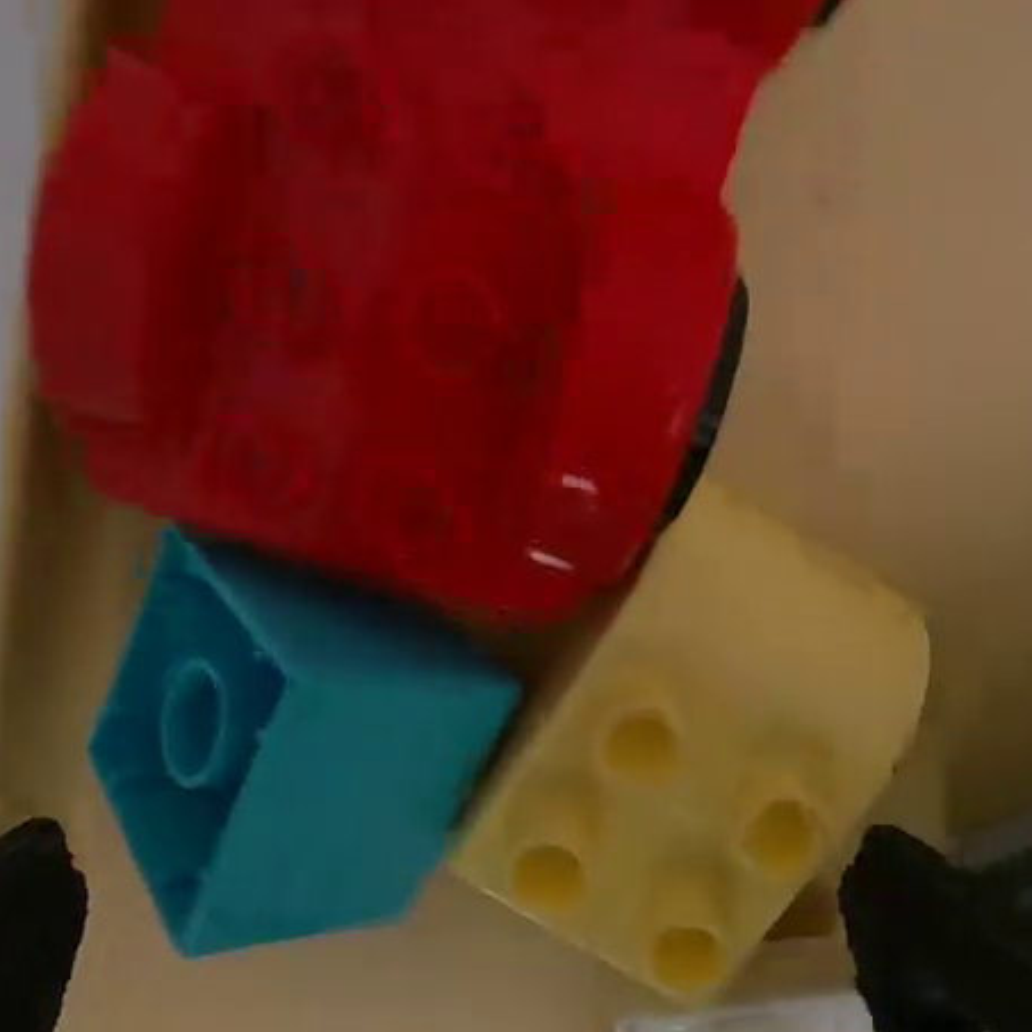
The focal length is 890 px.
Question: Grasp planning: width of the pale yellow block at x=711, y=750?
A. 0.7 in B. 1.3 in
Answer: B

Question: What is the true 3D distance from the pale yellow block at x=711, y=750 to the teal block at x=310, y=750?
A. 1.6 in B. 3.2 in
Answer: A

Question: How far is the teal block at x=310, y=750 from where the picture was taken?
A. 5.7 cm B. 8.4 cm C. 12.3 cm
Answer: B

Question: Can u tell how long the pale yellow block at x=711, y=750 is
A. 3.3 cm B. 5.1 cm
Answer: B

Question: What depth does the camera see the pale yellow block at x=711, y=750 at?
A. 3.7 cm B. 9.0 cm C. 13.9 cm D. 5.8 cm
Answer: B

